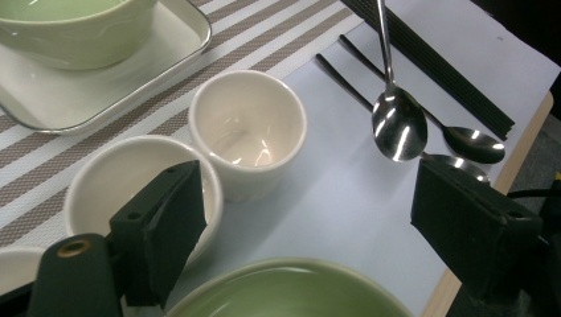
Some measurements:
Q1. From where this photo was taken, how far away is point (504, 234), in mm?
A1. 62

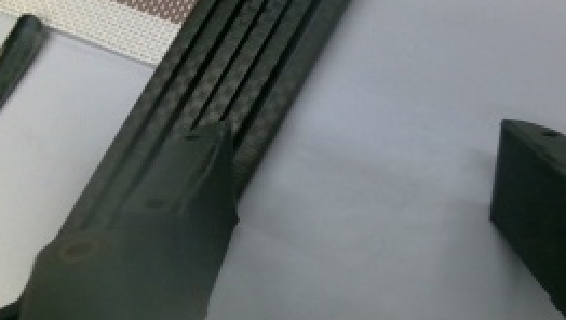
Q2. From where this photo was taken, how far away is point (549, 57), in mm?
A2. 112

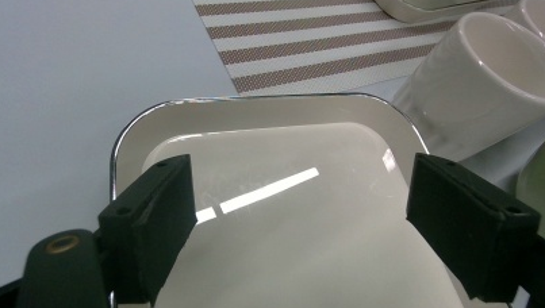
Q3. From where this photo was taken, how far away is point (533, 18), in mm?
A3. 188

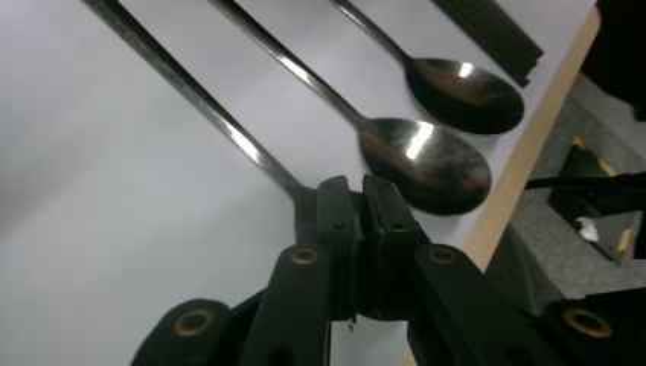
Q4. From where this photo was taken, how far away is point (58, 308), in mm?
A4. 87

